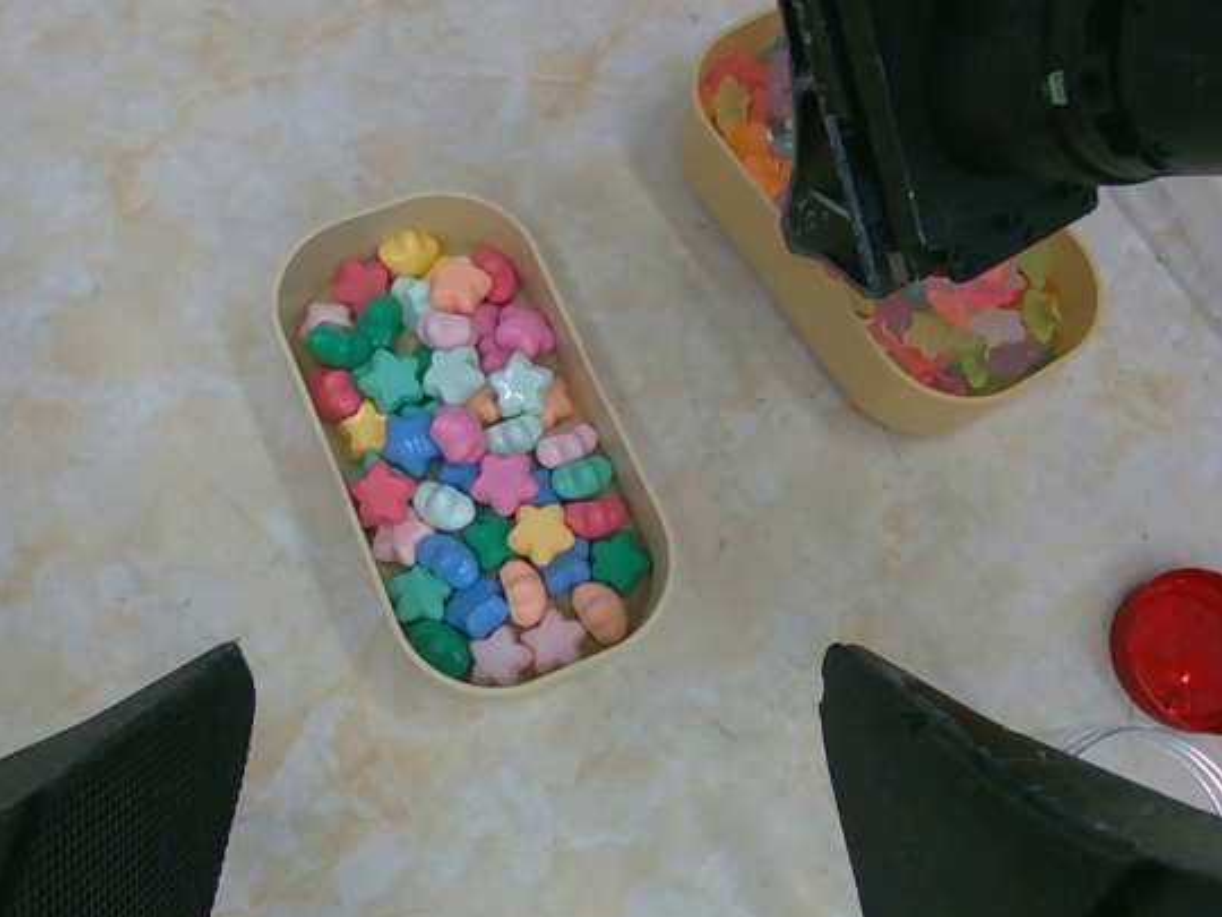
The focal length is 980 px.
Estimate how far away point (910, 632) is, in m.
0.38
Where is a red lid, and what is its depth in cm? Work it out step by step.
Location: (1195, 639)
Edge pixels: (1200, 569), (1200, 732)
Apparent size = 732 - 569 = 163 px
Physical size ≈ 6.3 cm
Distance from the camera = focal length × physical size / apparent size = 980 × 6.3 / 163 = 37.9 cm
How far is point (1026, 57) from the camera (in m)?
0.20
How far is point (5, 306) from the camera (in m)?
0.39
